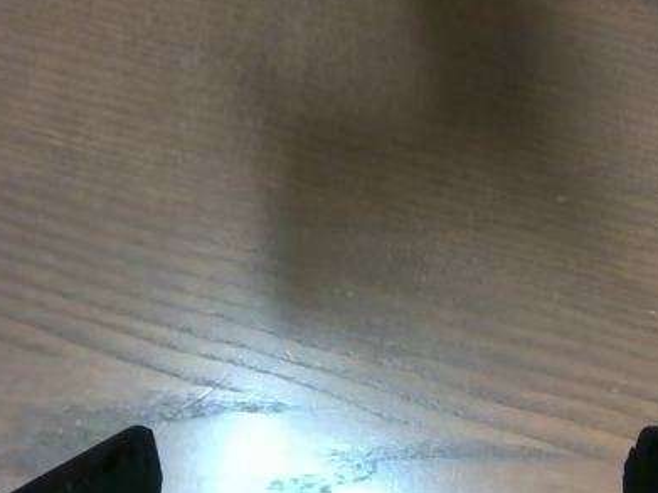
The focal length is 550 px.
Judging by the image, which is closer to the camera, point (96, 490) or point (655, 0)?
point (96, 490)

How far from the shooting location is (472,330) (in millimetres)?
206

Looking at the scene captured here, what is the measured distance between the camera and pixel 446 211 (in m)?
0.208

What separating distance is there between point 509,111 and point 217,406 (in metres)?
0.159

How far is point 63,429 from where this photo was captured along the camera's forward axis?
0.698 feet

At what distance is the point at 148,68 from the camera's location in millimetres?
213

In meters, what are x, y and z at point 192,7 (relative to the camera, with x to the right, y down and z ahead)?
(-0.050, -0.089, 0.213)

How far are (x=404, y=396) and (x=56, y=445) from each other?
132mm

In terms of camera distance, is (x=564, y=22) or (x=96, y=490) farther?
(x=564, y=22)

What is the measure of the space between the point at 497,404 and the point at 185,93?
0.168 metres

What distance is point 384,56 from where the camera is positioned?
0.688 feet

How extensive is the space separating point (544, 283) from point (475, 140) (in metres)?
0.062

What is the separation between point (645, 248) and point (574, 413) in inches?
2.81

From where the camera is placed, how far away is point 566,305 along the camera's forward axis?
0.205 m

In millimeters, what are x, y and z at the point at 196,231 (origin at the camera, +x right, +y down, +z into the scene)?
(-49, -5, 212)

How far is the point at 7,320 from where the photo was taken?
214 mm

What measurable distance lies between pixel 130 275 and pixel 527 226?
152mm

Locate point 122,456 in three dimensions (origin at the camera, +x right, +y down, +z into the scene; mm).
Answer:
(-33, 34, 90)

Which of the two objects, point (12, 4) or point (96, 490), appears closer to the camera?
point (96, 490)

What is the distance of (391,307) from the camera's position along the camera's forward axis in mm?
208

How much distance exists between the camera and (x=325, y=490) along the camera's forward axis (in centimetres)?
20.8
